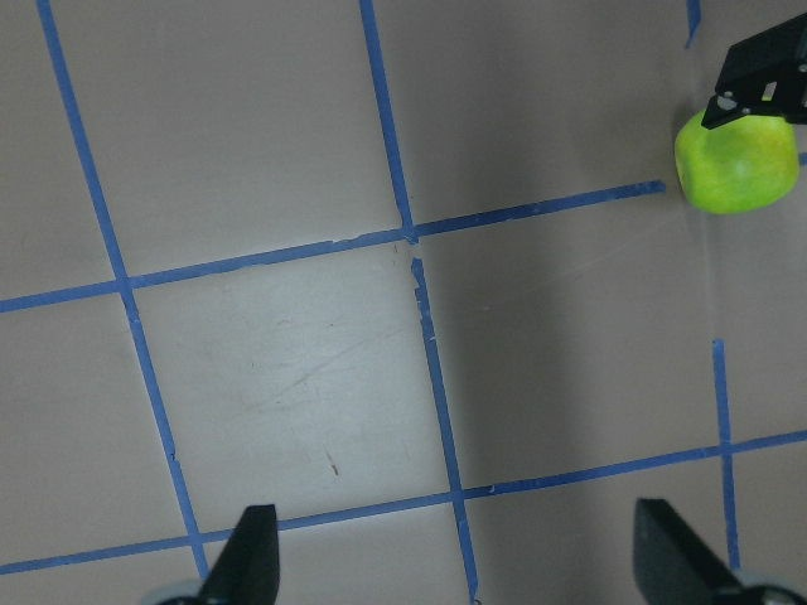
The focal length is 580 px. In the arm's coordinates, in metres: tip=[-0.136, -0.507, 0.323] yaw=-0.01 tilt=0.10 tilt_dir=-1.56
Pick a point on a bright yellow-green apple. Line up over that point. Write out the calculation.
Bright yellow-green apple: pixel (738, 167)
Going straight down, the gripper lands at: (421, 291)
Gap right in the image ~ 0.217 m
Gap up in the image ~ 0.096 m
Image right, in the arm's axes = (cos(yaw), sin(yaw)) = (cos(-0.01), sin(-0.01)) = (1.000, -0.010)
Image up, in the arm's axes = (-sin(yaw), cos(yaw)) = (0.010, 1.000)
Move = gap right * image right + gap up * image up = 0.217 * (1.000, -0.010) + 0.096 * (0.010, 1.000) = (0.218, 0.094) m
Target = tip + move = (-0.136, -0.507) + (0.218, 0.094) = (0.082, -0.413) m
Distance to move = sqrt(0.218**2 + 0.094**2) = 0.237 m
Lined up before moving (within 0.02 m)? 0.237 >= 0.02, so no
